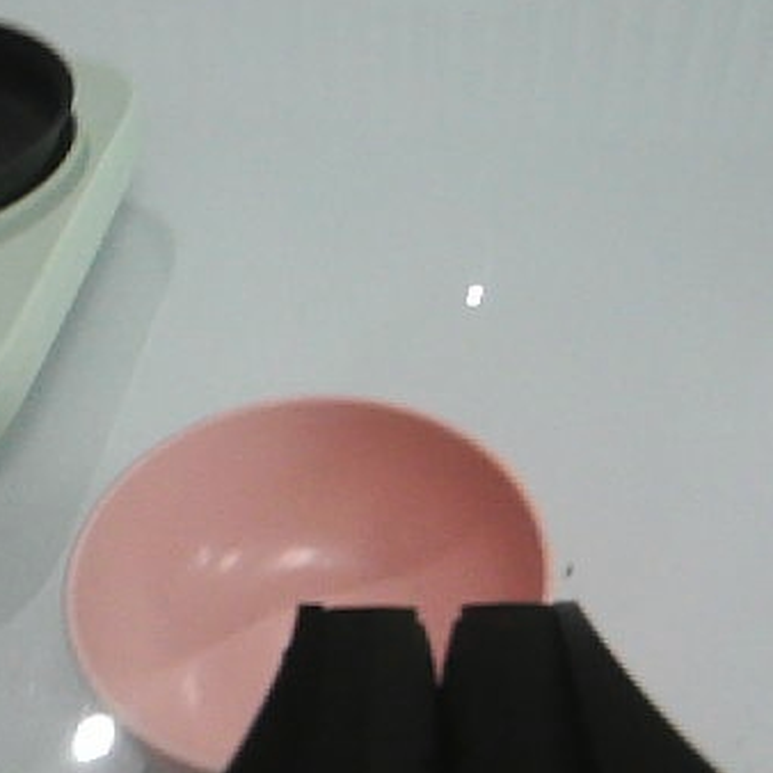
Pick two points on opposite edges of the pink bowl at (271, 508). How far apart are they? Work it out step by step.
True size: about 14.2 cm
Edges: (79, 660), (492, 460)
Size in pixels = sqrt((492 - 79)^2 + (660 - 460)^2) = 459 px
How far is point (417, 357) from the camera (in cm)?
49.5
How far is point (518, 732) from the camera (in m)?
0.091
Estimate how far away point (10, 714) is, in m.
0.347
